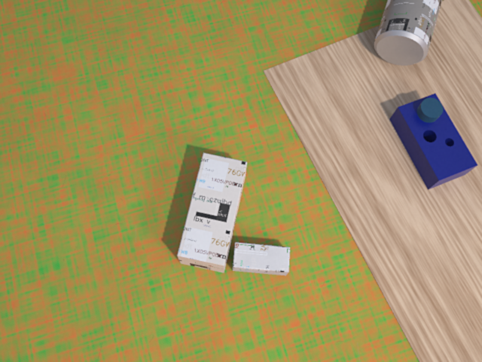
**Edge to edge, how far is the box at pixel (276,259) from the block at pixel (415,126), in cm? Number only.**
18.8

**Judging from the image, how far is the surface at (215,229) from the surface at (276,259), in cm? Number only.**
7.4

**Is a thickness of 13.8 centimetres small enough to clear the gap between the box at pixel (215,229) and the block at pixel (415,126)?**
Yes

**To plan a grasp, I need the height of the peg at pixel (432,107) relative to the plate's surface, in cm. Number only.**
1.3

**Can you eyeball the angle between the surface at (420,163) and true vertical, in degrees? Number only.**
0

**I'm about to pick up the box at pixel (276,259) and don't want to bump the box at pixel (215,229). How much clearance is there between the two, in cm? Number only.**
0.6

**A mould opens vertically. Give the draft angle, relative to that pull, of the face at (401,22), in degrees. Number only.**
68

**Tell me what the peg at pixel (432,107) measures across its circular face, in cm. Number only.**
2.6

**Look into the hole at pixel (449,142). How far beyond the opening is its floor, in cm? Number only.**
1.1

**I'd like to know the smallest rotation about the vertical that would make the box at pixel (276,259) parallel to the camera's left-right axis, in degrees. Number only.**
5

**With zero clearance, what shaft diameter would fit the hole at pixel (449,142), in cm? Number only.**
1.1

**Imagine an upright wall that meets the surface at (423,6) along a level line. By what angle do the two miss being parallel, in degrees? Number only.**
77

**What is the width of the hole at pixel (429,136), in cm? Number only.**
1.6

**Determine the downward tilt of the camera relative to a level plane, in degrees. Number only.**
71

